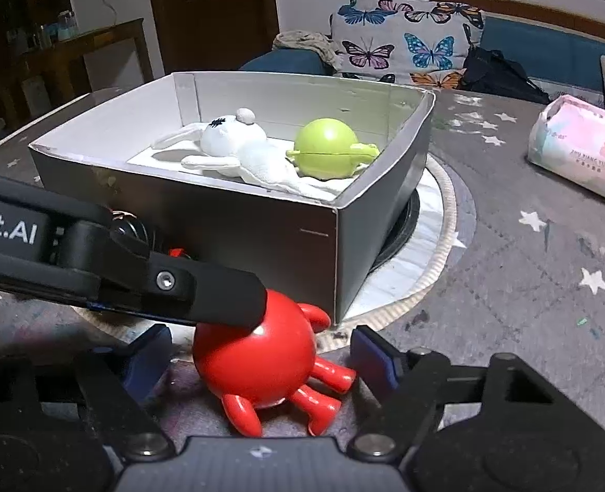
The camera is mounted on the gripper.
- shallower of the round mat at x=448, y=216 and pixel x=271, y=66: the round mat at x=448, y=216
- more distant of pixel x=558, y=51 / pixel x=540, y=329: pixel x=558, y=51
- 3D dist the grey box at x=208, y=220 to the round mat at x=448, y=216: 6.6 inches
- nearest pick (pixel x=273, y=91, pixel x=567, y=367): pixel x=567, y=367
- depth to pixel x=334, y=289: 6.9 inches
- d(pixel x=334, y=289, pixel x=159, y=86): 12.6 inches
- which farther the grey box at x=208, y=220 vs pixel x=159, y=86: pixel x=159, y=86
